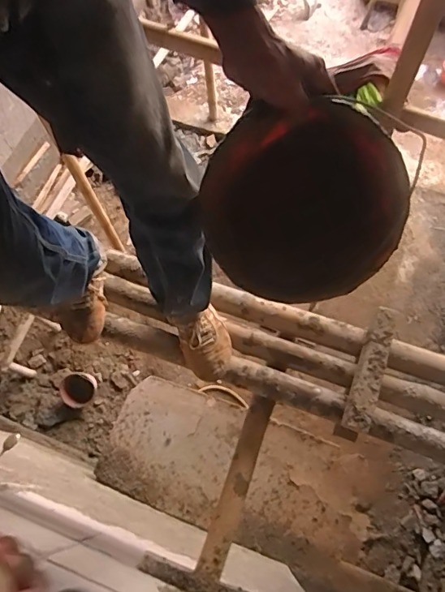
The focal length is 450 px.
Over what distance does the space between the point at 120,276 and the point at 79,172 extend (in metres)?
1.482

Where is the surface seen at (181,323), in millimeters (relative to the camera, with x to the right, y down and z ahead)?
(-85, 58, 942)

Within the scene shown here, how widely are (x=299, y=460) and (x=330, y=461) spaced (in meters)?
0.136

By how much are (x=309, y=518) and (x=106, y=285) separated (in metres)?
1.412

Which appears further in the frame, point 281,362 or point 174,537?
point 174,537

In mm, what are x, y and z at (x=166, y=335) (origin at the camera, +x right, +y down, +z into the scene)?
(-126, 88, 1012)

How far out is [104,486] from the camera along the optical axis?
199.1cm

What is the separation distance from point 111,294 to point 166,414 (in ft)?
3.982

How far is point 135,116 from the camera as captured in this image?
53.4 cm

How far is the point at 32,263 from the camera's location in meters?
0.636

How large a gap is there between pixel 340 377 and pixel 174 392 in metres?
1.305

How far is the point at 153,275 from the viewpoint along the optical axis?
0.831m

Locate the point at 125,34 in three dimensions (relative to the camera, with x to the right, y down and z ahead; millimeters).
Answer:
(-108, -291, 503)

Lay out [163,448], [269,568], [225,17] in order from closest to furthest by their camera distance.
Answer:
1. [225,17]
2. [269,568]
3. [163,448]

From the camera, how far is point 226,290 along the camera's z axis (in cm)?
104.4

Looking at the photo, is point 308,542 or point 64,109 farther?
point 308,542

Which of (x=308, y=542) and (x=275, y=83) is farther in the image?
(x=308, y=542)

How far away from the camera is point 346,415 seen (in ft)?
2.957

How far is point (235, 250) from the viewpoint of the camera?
59.0cm

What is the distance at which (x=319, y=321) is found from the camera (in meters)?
1.002

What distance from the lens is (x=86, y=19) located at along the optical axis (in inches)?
19.03

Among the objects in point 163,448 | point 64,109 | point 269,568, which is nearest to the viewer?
point 64,109

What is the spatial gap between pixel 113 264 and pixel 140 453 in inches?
49.31
